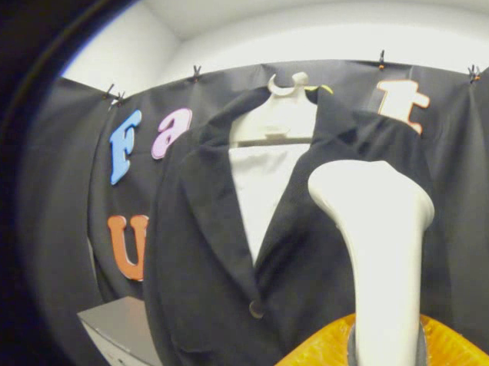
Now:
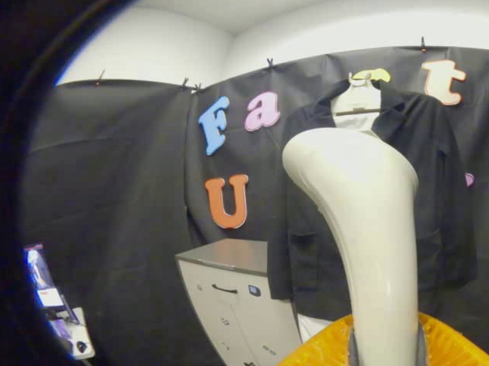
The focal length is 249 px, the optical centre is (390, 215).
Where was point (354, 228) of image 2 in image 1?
moved
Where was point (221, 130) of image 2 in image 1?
[127, 154]
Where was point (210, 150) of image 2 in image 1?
[114, 178]
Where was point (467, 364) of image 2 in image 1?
on the gripper
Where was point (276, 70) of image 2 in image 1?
[200, 82]
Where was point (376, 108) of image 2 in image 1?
[305, 137]
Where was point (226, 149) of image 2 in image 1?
[130, 179]
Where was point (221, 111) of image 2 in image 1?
[131, 129]
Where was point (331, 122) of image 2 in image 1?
[227, 157]
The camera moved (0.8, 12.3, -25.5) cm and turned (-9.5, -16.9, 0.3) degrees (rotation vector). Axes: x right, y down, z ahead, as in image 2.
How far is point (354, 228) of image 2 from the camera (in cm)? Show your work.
Match in image 1: it moved, so can't triangulate
Depth by eye ~ 12.2 cm
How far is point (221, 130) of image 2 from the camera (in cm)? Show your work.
Match in image 1: (127, 154)
Lens distortion: too large to triangulate
Depth by eye ~ 101.4 cm
